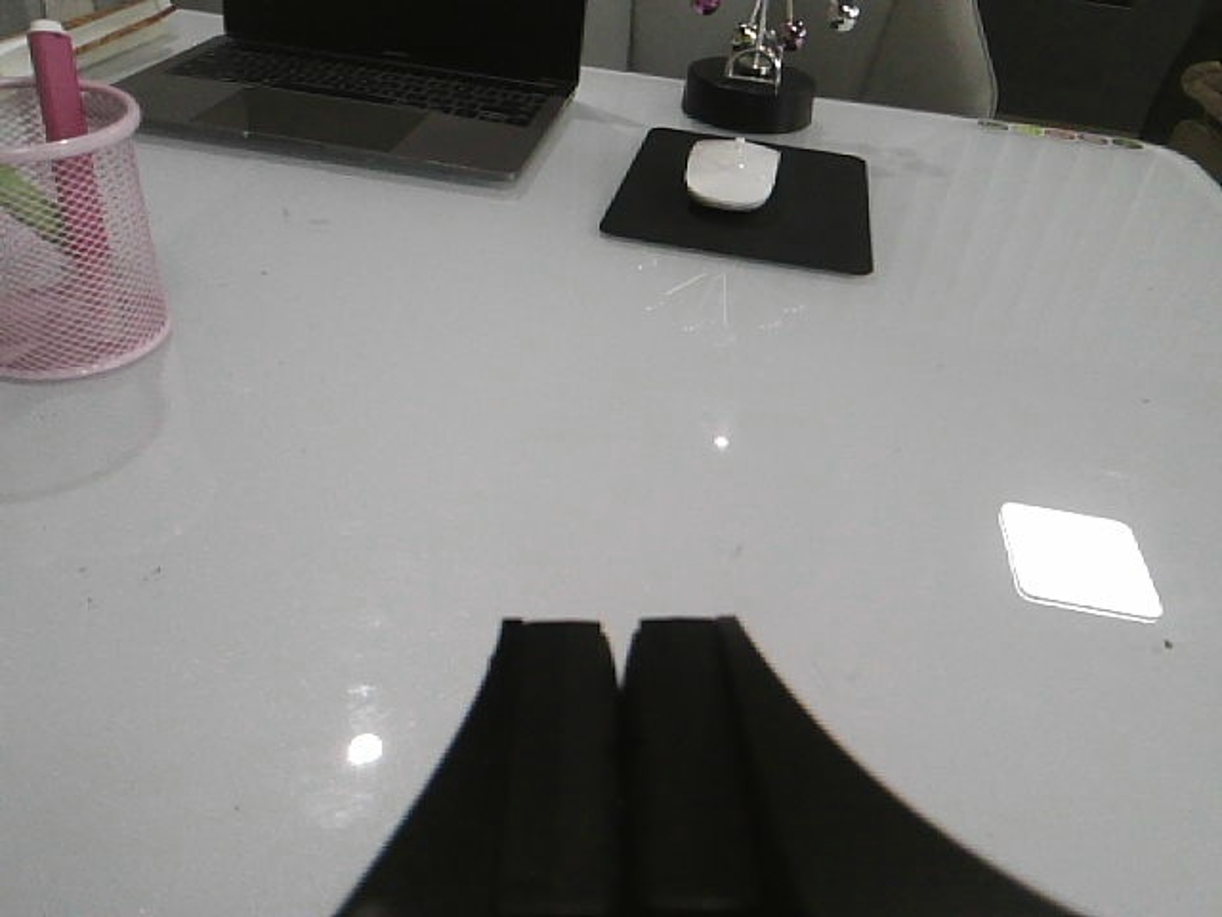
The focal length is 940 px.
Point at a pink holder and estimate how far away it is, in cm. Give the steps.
Location: (67, 266)
Edge pixels: (84, 83), (84, 375)
Apparent span = 375 - 83 = 292 px
Physical span ≈ 12.4 cm
Depth = focal length · physical span / apparent span = 940 · 12.4 / 292 = 39.9 cm
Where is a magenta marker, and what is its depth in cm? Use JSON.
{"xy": [63, 117], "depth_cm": 39.3}
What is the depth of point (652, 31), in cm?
95.8
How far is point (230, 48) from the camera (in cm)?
76.1
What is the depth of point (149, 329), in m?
0.421
